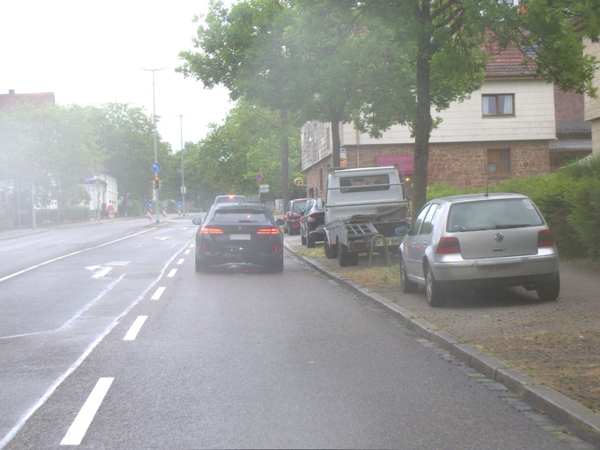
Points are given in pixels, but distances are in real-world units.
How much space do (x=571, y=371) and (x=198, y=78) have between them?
85.6 ft

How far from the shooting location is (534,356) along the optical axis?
39.3 ft

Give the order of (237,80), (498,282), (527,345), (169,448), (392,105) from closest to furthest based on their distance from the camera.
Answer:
(169,448) → (527,345) → (498,282) → (392,105) → (237,80)

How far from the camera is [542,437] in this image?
8335 millimetres

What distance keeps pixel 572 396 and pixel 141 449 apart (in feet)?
10.8

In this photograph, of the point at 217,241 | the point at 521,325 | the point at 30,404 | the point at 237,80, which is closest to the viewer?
the point at 30,404

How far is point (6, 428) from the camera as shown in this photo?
8.52 metres

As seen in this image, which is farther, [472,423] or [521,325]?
[521,325]

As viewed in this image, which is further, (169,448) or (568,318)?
(568,318)

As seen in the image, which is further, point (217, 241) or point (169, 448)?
point (217, 241)

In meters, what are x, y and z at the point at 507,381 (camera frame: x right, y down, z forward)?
(1.73, 1.30, 10.76)

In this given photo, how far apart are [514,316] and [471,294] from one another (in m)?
1.38

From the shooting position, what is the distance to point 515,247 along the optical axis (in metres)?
16.3

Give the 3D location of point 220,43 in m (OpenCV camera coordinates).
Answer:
(-2.16, -4.92, 35.00)

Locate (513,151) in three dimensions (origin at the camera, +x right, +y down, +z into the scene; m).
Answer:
(9.89, -3.38, 59.60)

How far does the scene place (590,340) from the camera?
491 inches

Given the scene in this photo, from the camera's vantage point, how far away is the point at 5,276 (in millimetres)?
26455

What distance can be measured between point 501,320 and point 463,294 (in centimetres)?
155

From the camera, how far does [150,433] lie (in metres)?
8.37

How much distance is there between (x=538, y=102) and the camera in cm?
5920

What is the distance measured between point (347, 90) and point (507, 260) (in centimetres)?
1688

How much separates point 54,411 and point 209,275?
17.4m

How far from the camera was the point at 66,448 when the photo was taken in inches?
309
